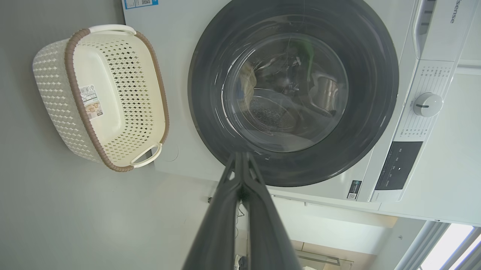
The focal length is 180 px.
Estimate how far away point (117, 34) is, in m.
0.356
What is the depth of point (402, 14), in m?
0.359
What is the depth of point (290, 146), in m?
0.509
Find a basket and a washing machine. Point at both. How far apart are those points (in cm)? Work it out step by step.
Basket: at (97, 73), depth ≈ 43.9 cm
Washing machine: at (308, 80), depth ≈ 45.7 cm
Offset across the image ≈ 52.0 cm
Depth offset = 45.7 − 43.9 = 1.8 cm
Total distance = √(offset across the image² + depth offset²) = √(52.0² + 1.8²) = 52.0 cm
